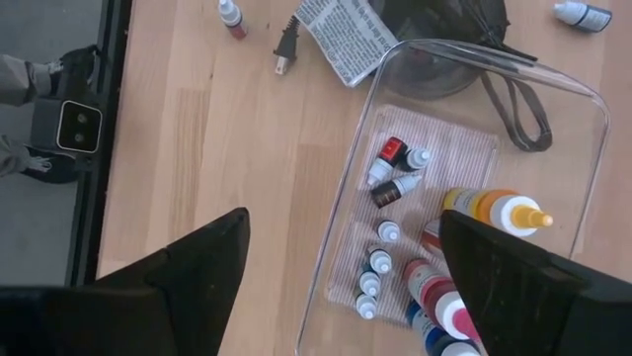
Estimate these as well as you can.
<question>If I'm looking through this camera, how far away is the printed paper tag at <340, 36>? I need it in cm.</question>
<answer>28.3 centimetres.</answer>
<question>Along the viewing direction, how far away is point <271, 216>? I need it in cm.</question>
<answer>31.7 centimetres.</answer>
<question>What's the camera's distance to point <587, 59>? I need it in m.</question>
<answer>0.308 metres.</answer>
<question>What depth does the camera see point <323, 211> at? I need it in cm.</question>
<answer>31.5 centimetres.</answer>
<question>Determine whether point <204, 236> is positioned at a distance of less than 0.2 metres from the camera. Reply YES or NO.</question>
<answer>YES.</answer>
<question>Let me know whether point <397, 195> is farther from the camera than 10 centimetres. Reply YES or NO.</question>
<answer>YES.</answer>
